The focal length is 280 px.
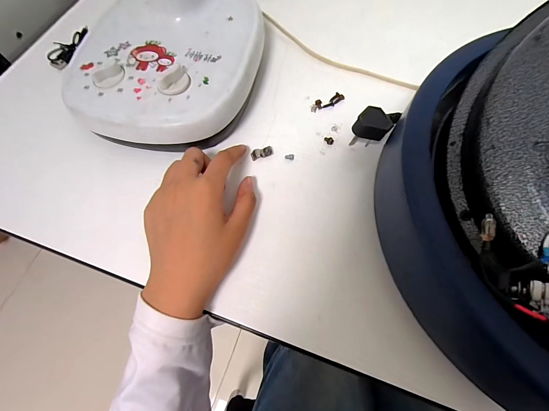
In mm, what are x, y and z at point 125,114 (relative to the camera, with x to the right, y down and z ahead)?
(-134, -82, 252)

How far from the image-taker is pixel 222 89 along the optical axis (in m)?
0.260

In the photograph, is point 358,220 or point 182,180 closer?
point 182,180

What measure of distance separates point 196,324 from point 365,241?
0.515 ft

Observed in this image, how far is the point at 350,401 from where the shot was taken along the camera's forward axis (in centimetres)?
38.0

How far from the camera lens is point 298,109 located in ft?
1.016

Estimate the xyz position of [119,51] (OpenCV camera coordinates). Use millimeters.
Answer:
(-154, -154, 278)

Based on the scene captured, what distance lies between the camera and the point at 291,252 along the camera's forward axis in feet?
0.806

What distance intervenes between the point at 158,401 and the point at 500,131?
0.299m

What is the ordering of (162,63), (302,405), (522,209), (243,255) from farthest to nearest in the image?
(302,405), (162,63), (243,255), (522,209)

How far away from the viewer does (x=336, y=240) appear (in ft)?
0.830

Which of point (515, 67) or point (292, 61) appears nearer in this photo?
point (515, 67)

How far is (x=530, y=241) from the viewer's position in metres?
0.180

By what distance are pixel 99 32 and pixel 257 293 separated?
324 mm

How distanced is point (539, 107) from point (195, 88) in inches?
10.24

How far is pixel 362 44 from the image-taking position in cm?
35.1

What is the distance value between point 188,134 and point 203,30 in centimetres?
12.1

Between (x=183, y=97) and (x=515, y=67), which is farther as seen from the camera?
(x=183, y=97)

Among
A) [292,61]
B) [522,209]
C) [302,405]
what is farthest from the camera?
[302,405]

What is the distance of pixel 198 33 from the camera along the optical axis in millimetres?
287

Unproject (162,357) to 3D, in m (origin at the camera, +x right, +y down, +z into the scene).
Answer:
(-0.077, 0.104, 0.191)

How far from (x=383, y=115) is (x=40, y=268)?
4.248ft

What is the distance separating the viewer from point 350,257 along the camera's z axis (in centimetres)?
24.6
